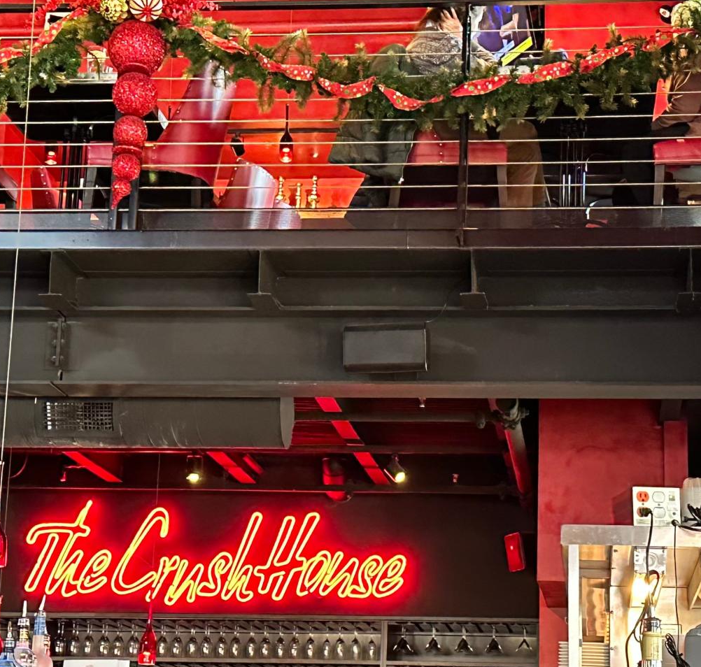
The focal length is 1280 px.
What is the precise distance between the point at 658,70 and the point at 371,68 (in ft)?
4.39

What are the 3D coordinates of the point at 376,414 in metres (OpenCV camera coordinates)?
(0.18, 0.56, 8.87)

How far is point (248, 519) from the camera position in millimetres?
11486

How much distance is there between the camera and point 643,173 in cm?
686

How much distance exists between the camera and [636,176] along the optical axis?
22.4 feet

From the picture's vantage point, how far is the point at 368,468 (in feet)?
35.7

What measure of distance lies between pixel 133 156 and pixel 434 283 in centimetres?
160

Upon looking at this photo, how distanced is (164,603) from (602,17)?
6196mm

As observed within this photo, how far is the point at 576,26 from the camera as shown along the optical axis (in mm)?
8219

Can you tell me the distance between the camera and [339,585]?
36.5 feet

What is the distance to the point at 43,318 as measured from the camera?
6.44m

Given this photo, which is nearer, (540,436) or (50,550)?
(540,436)

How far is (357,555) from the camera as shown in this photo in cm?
1128

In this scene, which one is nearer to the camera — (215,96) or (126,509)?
(215,96)

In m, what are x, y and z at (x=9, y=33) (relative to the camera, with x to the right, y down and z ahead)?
(-2.63, -2.32, 9.91)

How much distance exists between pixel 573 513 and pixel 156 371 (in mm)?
2613

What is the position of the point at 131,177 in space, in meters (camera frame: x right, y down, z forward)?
(-0.96, -0.69, 5.65)

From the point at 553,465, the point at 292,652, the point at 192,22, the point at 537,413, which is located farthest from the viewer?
the point at 292,652

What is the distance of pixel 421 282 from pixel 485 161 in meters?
0.66

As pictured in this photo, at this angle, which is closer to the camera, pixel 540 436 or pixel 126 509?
pixel 540 436

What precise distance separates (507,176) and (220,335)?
1.66 m

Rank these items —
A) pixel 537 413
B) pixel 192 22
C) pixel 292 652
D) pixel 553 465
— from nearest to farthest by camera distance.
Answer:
1. pixel 192 22
2. pixel 553 465
3. pixel 537 413
4. pixel 292 652

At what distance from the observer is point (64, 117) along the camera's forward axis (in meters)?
6.79
